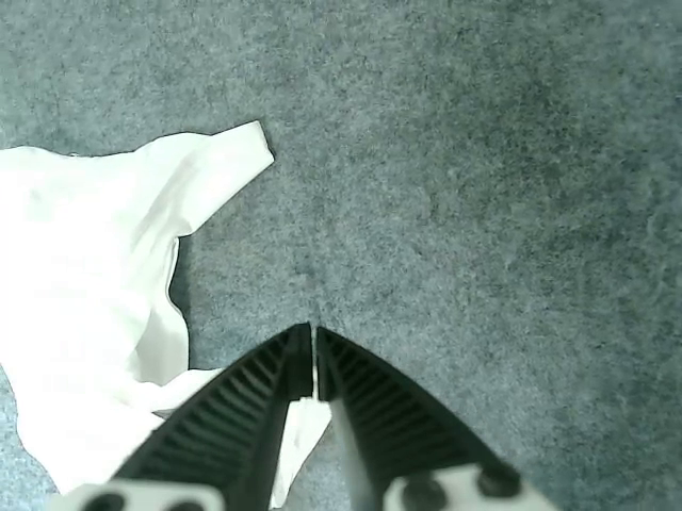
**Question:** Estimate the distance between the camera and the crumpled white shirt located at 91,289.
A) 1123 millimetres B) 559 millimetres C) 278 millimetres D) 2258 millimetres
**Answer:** C

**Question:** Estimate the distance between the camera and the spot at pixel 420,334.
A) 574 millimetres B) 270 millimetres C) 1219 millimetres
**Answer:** B

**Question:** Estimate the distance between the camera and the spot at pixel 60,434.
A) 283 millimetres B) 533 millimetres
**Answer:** A

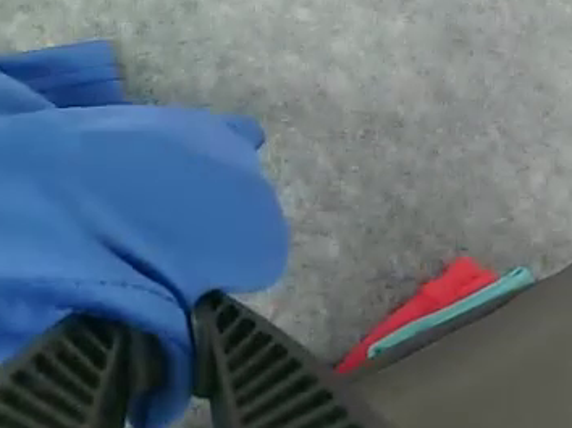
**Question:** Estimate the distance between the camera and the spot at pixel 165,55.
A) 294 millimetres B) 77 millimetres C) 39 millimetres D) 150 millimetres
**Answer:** A

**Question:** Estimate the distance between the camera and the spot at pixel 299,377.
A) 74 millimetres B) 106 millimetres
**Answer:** B

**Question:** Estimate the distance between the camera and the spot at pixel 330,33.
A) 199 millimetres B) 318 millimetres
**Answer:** B

